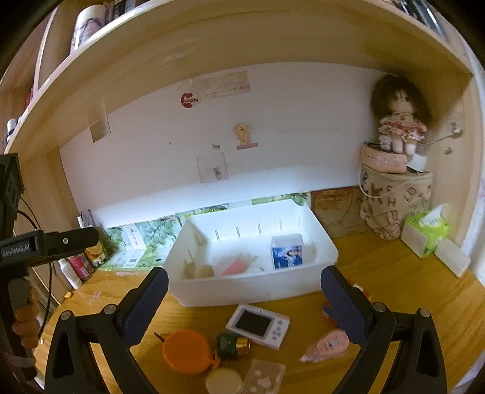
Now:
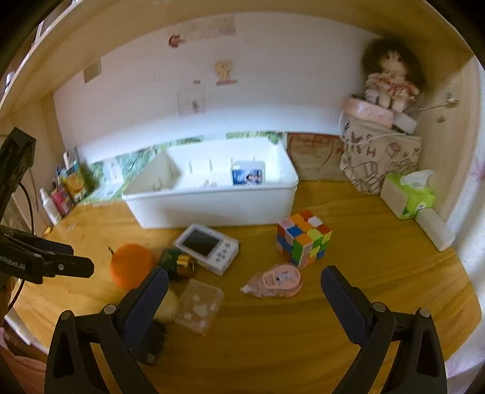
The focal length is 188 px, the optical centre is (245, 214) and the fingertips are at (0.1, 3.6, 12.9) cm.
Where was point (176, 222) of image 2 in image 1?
[220, 301]
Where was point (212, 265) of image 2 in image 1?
[269, 343]
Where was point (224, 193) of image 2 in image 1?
[269, 276]
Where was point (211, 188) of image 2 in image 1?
[258, 272]
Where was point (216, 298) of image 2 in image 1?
[279, 371]
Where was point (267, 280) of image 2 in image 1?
[322, 348]
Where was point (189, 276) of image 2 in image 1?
[248, 355]
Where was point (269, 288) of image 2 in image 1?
[324, 354]
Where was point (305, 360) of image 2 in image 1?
out of view
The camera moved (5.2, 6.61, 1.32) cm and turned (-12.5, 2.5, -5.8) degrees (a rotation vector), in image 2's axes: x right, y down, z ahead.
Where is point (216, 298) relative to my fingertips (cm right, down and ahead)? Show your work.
Match in image 1: (279, 371)
Lens distortion: too large to triangulate
Depth by eye ≈ 21.1 cm
Right of the camera ≈ -3.6 cm
Down from the camera ≈ 10.2 cm
From the fingertips = (right, down, depth) - fingertips = (-3.6, 10.2, 21.1) - (0.1, 3.6, 12.9) = (-3.7, 6.6, 8.2) cm
Would the fingertips close on that exact spot? no
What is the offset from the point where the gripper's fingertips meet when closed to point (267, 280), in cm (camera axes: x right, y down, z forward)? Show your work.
Match in image 1: (322, 348)
Lens distortion: too large to triangulate
Depth by eye ≈ 22.2 cm
Right of the camera ≈ 2.7 cm
Down from the camera ≈ 8.3 cm
From the fingertips = (right, down, depth) - fingertips = (2.7, 8.3, 22.2) - (0.1, 3.6, 12.9) = (2.6, 4.7, 9.3) cm
Would the fingertips close on that exact spot? no
